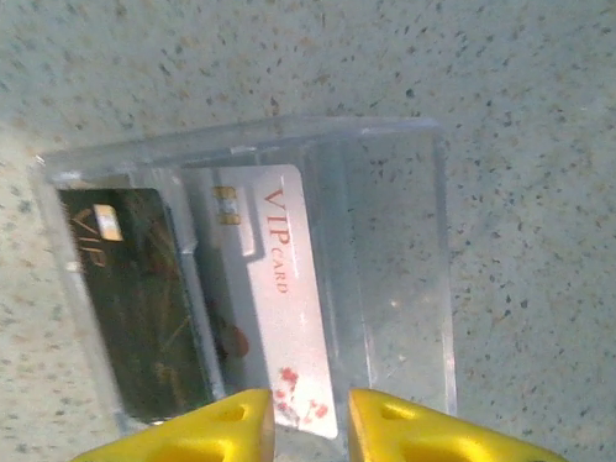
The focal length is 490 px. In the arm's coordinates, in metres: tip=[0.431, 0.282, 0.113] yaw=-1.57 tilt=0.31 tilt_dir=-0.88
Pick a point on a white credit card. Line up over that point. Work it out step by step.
White credit card: at (267, 290)
Where the gripper would land: (268, 308)
Offset right in the image ≈ 0.000 m
Offset up in the image ≈ 0.005 m
Image right, in the arm's axes = (cos(yaw), sin(yaw)) = (cos(-1.57), sin(-1.57)) = (0.001, -1.000)
Image up, in the arm's axes = (-sin(yaw), cos(yaw)) = (1.000, 0.001)
Move = offset right × image right + offset up × image up = 0.000 × (0.001, -1.000) + 0.005 × (1.000, 0.001) = (0.005, 0.000) m
Target = tip + move = (0.431, 0.282) + (0.005, 0.000) = (0.436, 0.282) m
Length of the move = √(0.005² + 0.000²) = 0.005 m
Already lined up (within 0.02 m)? 0.005 < 0.02, so yes
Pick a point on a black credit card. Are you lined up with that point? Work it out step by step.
Black credit card: at (136, 304)
Where the gripper would land: (268, 308)
Offset right in the image ≈ -0.038 m
Offset up in the image ≈ -0.002 m
Image right, in the arm's axes = (cos(yaw), sin(yaw)) = (cos(-1.57), sin(-1.57)) = (0.001, -1.000)
Image up, in the arm's axes = (-sin(yaw), cos(yaw)) = (1.000, 0.001)
Move = offset right × image right + offset up × image up = -0.038 × (0.001, -1.000) + (-0.002) × (1.000, 0.001) = (-0.002, 0.038) m
Target = tip + move = (0.431, 0.282) + (-0.002, 0.038) = (0.429, 0.320) m
Length of the move = √((-0.002)² + 0.038²) = 0.038 m
Lined up (within 0.02 m)? 0.038 ≥ 0.02, so no
